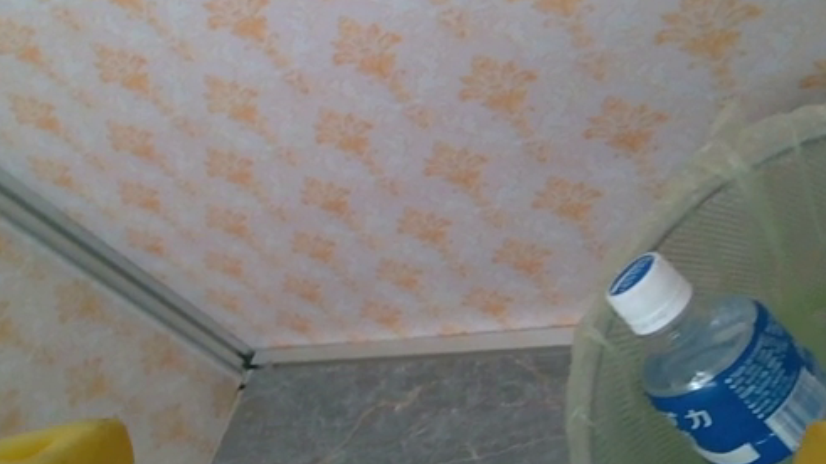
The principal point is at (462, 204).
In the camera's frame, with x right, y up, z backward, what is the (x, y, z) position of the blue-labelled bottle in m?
(0.105, -0.067, -0.260)
